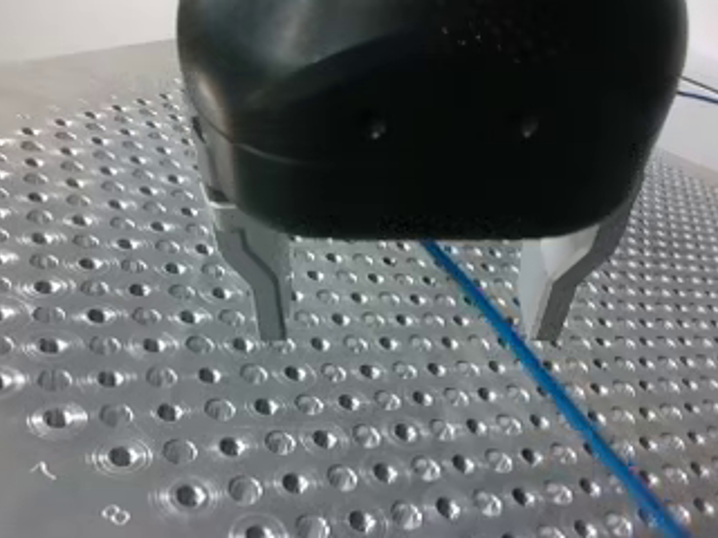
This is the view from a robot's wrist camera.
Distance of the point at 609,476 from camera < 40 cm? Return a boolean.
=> True
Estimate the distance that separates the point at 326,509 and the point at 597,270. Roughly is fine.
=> About 25 cm.
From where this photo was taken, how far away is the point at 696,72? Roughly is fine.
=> About 113 cm.
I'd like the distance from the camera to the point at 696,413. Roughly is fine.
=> About 28 cm.
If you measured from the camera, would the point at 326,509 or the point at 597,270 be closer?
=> The point at 326,509.
